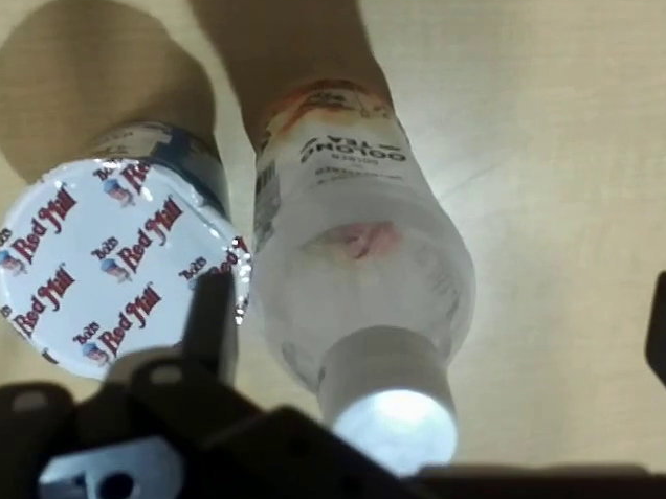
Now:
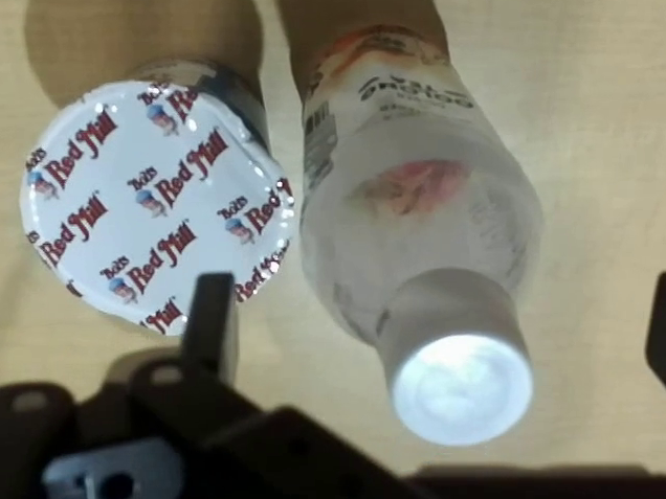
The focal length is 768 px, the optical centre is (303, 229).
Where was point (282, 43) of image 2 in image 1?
[232, 102]
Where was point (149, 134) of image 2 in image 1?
[107, 207]
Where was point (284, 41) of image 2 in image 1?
[234, 100]
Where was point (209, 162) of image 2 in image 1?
[167, 228]
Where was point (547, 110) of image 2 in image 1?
[490, 144]
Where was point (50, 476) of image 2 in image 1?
on the gripper
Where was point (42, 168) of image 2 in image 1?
[9, 247]
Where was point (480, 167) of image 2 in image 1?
[408, 224]
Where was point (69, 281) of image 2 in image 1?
[44, 350]
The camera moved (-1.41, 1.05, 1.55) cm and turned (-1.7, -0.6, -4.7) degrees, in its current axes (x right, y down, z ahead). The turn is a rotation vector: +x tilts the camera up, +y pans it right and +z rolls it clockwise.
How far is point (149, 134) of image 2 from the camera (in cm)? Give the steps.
Match in image 1: (107, 207)
Lens distortion: small
Corrected for the turn = (107, 207) rotated by (1.7, 0.6, 4.7) degrees = (119, 169)
Parallax in y = 169 - 134 = 35 px
Pixels from centre = 169 - 229 = -60 px
Depth = (focal length × move down - pixels from centre × move ahead) / parallax = (768 × 1.05 - (-60) × 1.55) / 35 = (806.4 - (-93)) / 35 = 899.4 / 35 = 25.7 cm
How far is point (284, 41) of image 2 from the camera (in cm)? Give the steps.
Match in image 1: (234, 100)
Lens distortion: small
Corrected for the turn = (234, 100) rotated by (1.7, 0.6, 4.7) degrees = (254, 72)
Parallax in y = 72 - 41 = 31 px
Pixels from centre = 72 - 229 = -157 px
Depth = (focal length × move down - pixels from centre × move ahead) / parallax = (768 × 1.05 - (-157) × 1.55) / 31 = (806.4 - (-243.35)) / 31 = 1049.75 / 31 = 33.9 cm
